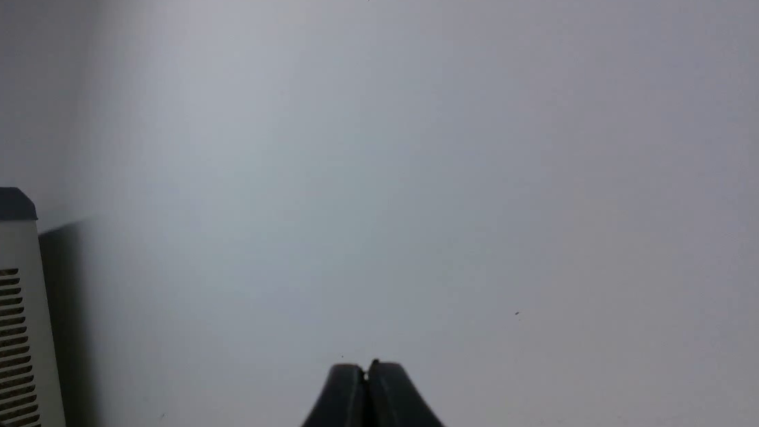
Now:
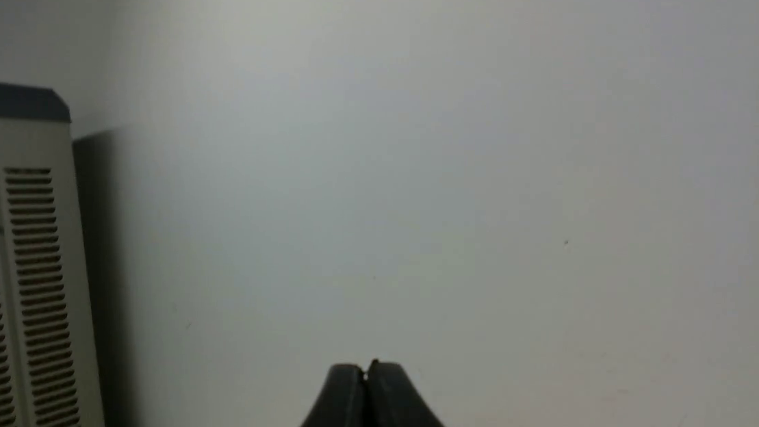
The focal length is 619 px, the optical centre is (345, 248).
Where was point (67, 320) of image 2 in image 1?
[39, 422]
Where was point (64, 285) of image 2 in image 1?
[35, 385]
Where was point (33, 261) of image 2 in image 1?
[4, 364]
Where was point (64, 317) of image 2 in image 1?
[36, 418]
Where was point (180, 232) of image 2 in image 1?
[151, 323]
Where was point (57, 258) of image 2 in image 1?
[28, 358]
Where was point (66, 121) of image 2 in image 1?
[32, 218]
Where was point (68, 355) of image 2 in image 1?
out of view
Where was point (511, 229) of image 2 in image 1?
[469, 308]
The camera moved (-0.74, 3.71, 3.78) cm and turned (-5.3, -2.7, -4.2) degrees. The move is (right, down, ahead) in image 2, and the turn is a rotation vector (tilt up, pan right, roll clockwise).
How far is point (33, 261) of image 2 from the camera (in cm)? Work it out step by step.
In image 1: (4, 364)
Lens distortion: small
With the camera's turn undone = (4, 364) rotated by (5.3, 2.7, 4.2) degrees = (39, 280)
Parallax in y = 280 − 261 = 19 px
Pixels from centre = 280 − 248 = 32 px
Depth = (focal length × move down − pixels from centre × move ahead) / parallax = (619 × 3.71 − 32 × 3.78) / 19 = (2296.49 − 120.96) / 19 = 2175.53 / 19 = 114.5 cm
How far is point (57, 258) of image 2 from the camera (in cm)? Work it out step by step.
In image 1: (28, 358)
Lens distortion: small
With the camera's turn undone = (28, 358) rotated by (5.3, 2.7, 4.2) degrees = (62, 276)
Parallax in y = 276 − 258 = 18 px
Pixels from centre = 276 − 248 = 28 px
Depth = (focal length × move down − pixels from centre × move ahead) / parallax = (619 × 3.71 − 28 × 3.78) / 18 = (2296.49 − 105.84) / 18 = 2190.65 / 18 = 121.7 cm
